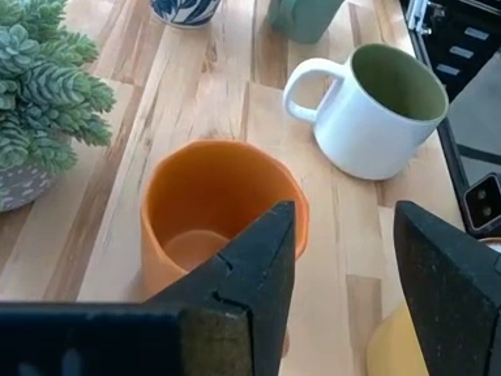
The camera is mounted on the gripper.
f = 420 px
**How much does the wrist need to advance for the fingertips to be even with the orange mug at <218, 216>?
(a) 257 millimeters
(b) 103 millimeters
(c) 65 millimeters
(d) 162 millimeters**
d

**In which direction and by how much should the end effector translate sideways to align with the orange mug at <218, 216>?
(a) right by 75 millimeters
(b) left by 75 millimeters**
b

